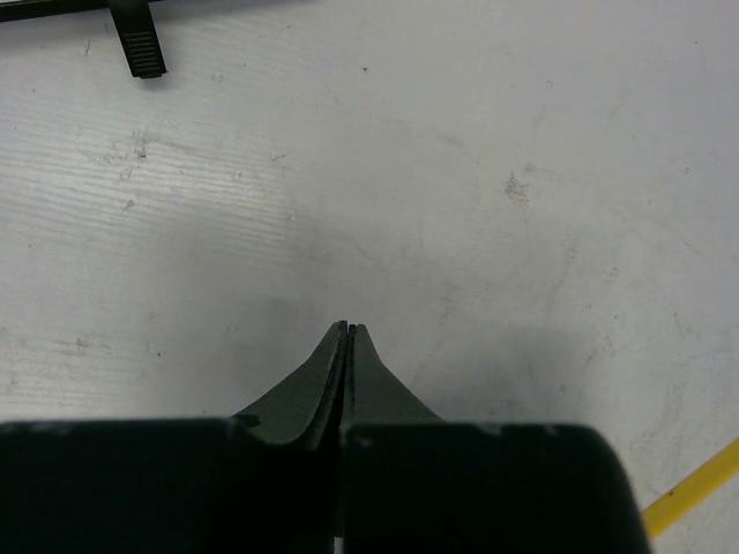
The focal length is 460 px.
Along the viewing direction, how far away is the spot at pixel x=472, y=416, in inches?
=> 10.5 in
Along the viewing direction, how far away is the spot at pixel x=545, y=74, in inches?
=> 10.1 in
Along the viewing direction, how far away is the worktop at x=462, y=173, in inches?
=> 9.7 in
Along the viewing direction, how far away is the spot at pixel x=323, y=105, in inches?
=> 8.5 in
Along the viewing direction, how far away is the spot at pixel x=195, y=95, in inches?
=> 7.8 in
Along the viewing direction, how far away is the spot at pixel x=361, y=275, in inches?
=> 9.2 in
